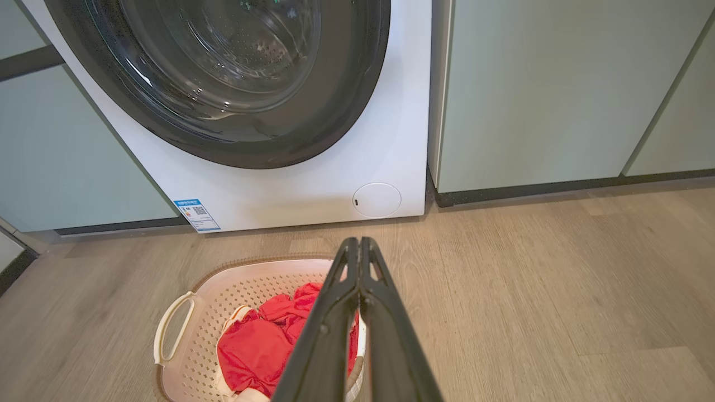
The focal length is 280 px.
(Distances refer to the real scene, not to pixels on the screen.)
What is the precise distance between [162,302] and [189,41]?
1.855ft

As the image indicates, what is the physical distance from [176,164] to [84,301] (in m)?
0.466

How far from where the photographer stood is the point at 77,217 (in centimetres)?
73.3

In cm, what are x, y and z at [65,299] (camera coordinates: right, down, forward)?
(-76.3, 26.4, 69.0)

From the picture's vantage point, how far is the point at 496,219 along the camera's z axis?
2.229ft

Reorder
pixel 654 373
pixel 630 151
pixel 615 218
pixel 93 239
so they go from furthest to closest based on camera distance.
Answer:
1. pixel 93 239
2. pixel 615 218
3. pixel 630 151
4. pixel 654 373

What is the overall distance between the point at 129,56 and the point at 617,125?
902 millimetres

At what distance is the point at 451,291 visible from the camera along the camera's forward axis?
557 mm

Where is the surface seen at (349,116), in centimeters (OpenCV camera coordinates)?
(-1.0, -13.9, 46.3)

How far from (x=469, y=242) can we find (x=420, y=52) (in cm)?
42.3

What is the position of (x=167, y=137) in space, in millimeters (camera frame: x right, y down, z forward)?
(-350, -116, 507)

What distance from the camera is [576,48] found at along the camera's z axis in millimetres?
441

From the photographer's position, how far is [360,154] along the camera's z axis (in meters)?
0.561

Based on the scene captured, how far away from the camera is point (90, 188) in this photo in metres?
0.657

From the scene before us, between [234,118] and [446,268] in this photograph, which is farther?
[446,268]

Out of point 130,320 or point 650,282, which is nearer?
point 650,282

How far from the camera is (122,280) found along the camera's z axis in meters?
0.709

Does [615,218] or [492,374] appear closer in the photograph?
[492,374]

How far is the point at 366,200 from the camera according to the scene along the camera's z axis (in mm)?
649

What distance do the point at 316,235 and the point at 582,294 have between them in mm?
578

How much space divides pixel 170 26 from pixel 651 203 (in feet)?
3.524

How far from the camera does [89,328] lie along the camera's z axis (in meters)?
0.611

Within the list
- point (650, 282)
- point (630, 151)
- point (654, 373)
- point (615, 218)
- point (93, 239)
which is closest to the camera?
point (654, 373)
